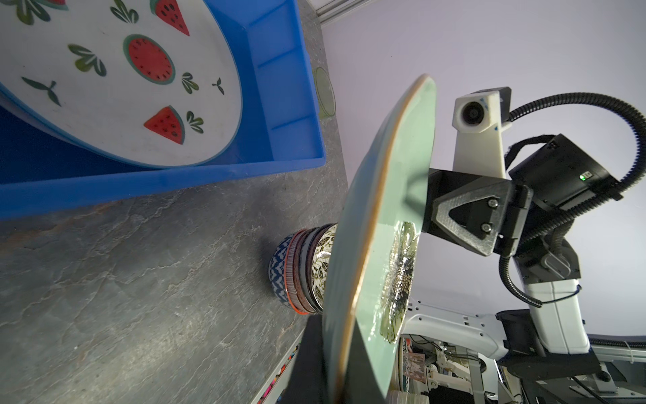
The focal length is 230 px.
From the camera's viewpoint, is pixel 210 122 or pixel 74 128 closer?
pixel 74 128

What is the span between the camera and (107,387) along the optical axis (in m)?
0.178

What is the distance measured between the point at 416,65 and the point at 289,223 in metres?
0.564

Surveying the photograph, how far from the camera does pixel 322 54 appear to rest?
69.8 cm

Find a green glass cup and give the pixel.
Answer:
(324, 93)

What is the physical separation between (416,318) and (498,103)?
38.4 cm

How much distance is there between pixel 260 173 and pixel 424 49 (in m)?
0.656

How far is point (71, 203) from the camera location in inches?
4.09

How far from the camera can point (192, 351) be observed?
0.780ft

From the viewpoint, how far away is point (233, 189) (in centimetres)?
31.4

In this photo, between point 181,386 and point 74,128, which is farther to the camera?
point 181,386

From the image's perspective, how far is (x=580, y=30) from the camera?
0.521 metres

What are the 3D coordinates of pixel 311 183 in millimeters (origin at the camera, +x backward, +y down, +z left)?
(-517, -31, 36)

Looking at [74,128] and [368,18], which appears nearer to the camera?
[74,128]

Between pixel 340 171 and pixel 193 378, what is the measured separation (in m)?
0.559

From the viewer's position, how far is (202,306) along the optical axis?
0.830 feet

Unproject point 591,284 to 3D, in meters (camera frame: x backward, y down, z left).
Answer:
(-0.571, 0.202, -0.665)

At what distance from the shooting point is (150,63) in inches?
8.01
